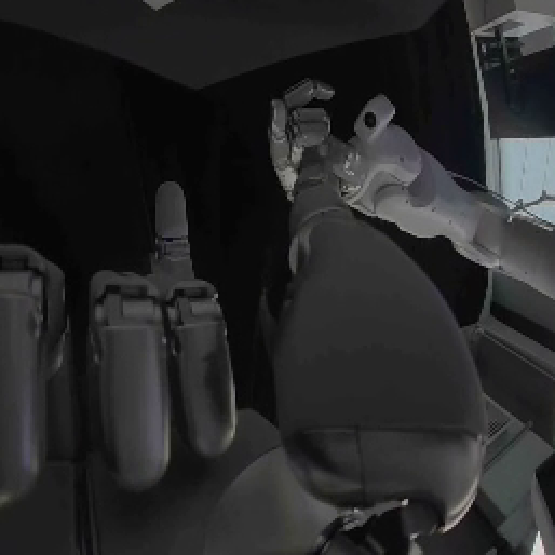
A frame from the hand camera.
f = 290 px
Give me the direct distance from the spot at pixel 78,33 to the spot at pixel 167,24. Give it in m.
0.126 metres
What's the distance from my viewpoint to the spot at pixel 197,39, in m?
0.407 metres
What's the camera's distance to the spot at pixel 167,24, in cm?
32.6 centimetres
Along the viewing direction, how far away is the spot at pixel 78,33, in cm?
25.4 centimetres
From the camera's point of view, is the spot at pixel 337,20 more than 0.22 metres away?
Yes
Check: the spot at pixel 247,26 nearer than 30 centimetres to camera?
No
